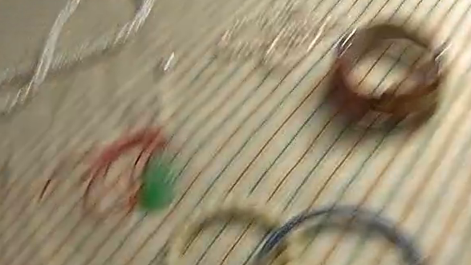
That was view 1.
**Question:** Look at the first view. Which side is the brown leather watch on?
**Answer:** Right.

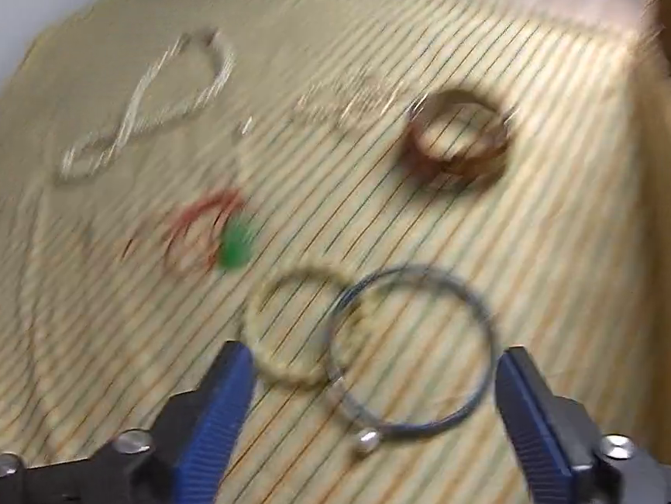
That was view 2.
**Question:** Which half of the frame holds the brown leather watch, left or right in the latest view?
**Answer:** Right.

